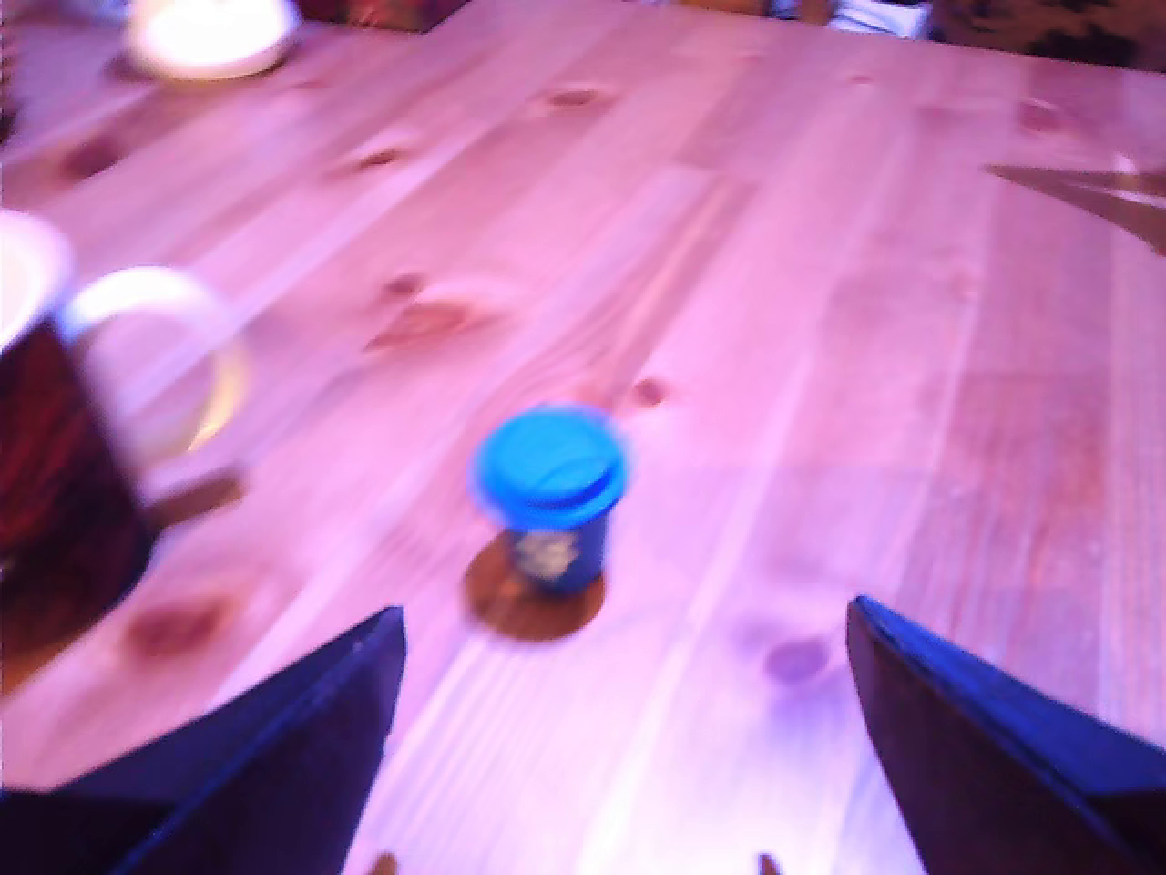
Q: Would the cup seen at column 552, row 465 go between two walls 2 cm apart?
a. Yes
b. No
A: b
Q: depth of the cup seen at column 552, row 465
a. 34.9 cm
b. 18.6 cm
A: b
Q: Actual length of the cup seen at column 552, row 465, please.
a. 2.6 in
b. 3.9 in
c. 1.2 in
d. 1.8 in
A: d
